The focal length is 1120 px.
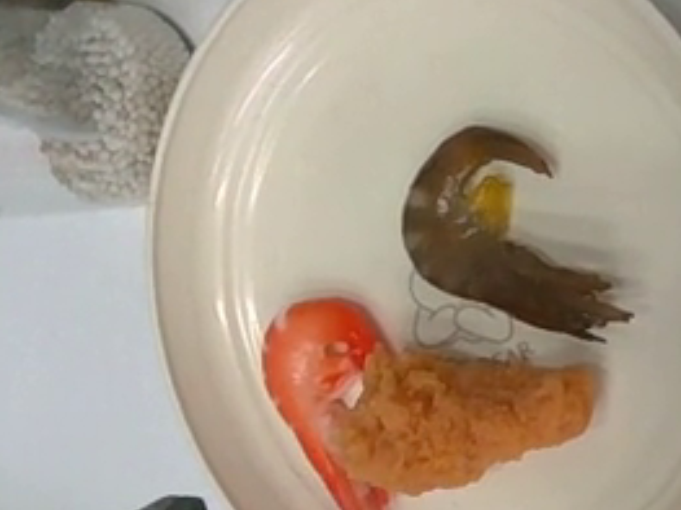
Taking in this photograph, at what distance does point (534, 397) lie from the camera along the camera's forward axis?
0.28 m

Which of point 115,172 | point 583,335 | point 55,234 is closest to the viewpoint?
point 583,335

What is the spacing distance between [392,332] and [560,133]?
0.262 ft

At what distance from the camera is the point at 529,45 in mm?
290

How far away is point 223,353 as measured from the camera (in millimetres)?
362

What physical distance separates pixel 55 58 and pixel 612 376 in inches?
7.33

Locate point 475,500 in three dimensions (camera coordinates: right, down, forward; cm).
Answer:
(3.9, 7.1, 31.7)

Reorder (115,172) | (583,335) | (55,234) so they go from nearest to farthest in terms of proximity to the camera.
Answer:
(583,335) < (115,172) < (55,234)

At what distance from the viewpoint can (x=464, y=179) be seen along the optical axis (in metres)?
0.30

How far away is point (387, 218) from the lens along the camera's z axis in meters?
0.33

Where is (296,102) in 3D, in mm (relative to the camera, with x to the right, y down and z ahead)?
(-11, -43, 337)

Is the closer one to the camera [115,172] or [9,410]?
[115,172]

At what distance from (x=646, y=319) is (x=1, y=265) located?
0.27m

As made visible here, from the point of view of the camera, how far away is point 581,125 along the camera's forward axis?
28.3 cm

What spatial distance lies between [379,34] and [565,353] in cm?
10.1

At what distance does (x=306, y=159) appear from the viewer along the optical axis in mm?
341

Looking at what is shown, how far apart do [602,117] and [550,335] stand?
5.9 cm

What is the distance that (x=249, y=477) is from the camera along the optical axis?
1.161ft

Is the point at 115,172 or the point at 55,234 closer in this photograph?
the point at 115,172

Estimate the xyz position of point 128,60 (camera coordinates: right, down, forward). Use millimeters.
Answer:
(-61, -57, 358)

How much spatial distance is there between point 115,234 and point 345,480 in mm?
132

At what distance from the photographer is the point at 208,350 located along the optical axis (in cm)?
36.2

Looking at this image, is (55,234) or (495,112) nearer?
(495,112)
